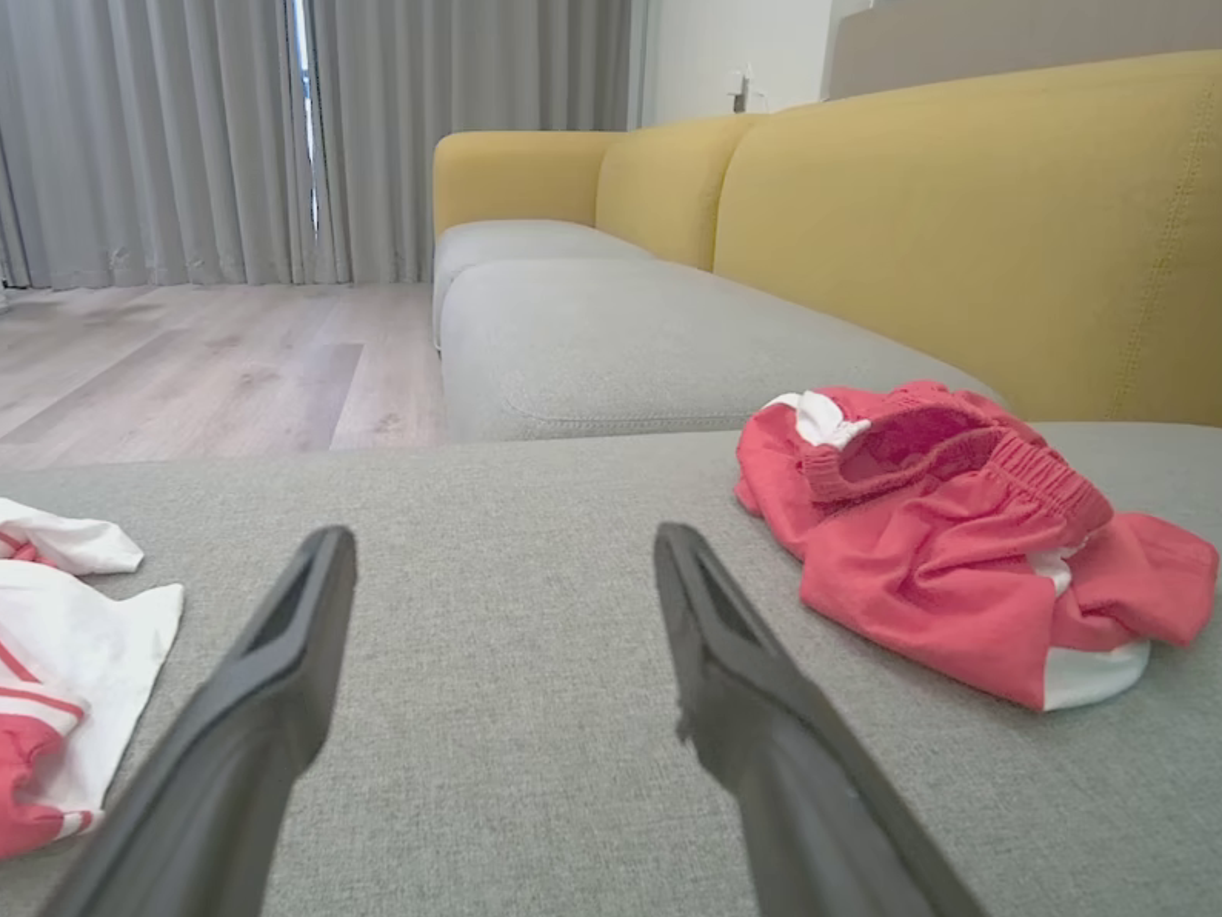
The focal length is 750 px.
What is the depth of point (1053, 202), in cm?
77.9
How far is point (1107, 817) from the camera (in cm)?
22.3
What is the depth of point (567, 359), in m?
0.818
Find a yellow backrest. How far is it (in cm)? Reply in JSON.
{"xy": [1111, 230], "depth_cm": 71.5}
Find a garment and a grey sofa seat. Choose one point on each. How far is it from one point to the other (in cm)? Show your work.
Garment: pixel (968, 550), depth ≈ 28.8 cm
Grey sofa seat: pixel (1208, 834), depth ≈ 21.8 cm
Difference across the image ≈ 8.8 cm
Depth difference = 28.8 - 21.8 = 7.0 cm
Distance = √(difference across the image² + depth difference²) = √(8.8² + 7.0²) = 11.2 cm
